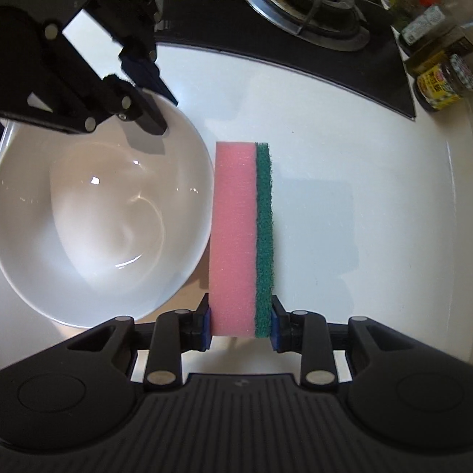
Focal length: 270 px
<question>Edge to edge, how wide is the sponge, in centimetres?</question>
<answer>~2.8 cm</answer>
